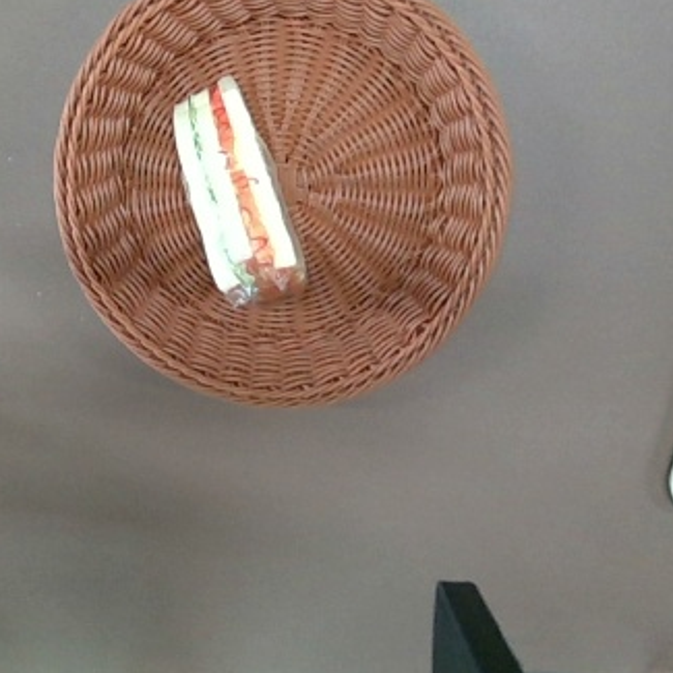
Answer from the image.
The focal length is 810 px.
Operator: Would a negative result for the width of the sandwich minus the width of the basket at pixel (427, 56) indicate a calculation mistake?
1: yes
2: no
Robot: 2
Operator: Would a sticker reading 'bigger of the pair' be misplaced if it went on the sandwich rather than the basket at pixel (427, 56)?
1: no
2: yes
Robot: 2
